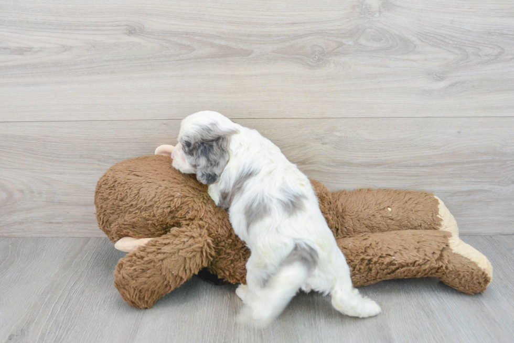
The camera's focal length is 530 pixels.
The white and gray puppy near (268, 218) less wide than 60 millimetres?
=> no
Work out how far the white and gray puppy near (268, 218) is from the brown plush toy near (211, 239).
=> As the crow flies, the white and gray puppy near (268, 218) to the brown plush toy near (211, 239) is 110 millimetres.
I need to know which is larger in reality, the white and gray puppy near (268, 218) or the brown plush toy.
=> Of the two objects, the white and gray puppy near (268, 218) and the brown plush toy, the larger is the brown plush toy.
